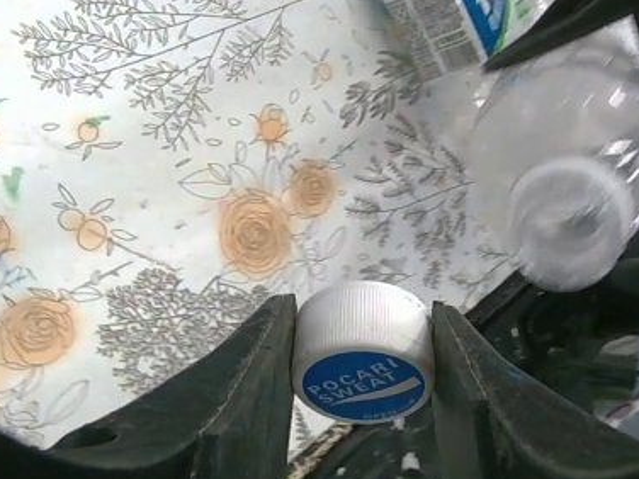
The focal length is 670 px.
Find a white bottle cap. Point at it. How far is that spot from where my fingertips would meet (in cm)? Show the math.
Where the fingertips would meet: at (364, 318), depth ≈ 14.9 cm
White bottle cap: at (362, 342), depth ≈ 12.5 cm
Ahead = object depth - fingertip depth = 12.5 - 14.9 = -2.4 cm
Right of the fingertips ≈ 0.0 cm
Down from the fingertips ≈ 0.2 cm
Distance = sqrt(ahead^2 + right^2 + down^2) = sqrt((-2.4)^2 + 0.0^2 + 0.2^2) = 2.4 cm
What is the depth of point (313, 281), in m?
0.342
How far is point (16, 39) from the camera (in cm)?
25.4
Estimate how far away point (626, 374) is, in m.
0.547
